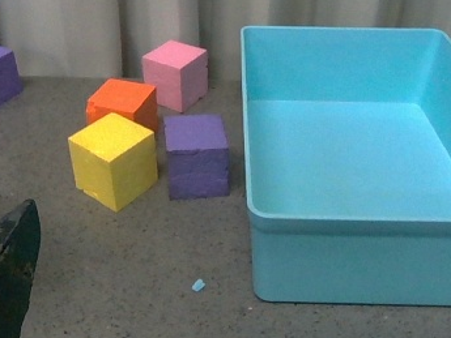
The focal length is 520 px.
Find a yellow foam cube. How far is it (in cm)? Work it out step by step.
Pixel: (114, 150)
Edges: (91, 124), (138, 194)
Size in the image = √((138 − 91)² + (194 − 124)²) = 84 px
Actual size ≈ 8.2 cm
Depth = focal length × actual size ÷ size in the image = 520 × 8.2 ÷ 84 = 50.8 cm
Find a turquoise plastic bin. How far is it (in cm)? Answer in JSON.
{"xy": [378, 133], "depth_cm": 60.2}
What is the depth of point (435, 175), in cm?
53.6
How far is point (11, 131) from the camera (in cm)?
61.5
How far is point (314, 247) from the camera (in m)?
0.360
